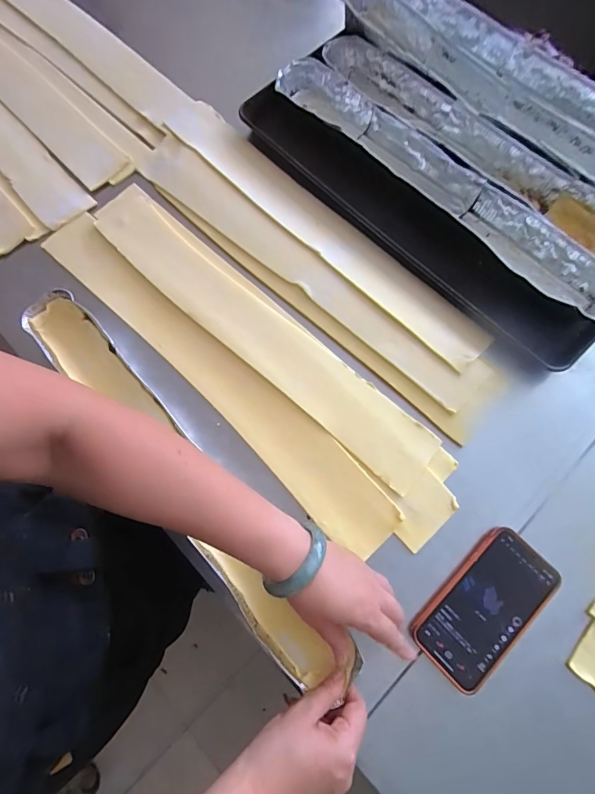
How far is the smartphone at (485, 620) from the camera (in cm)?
42.0
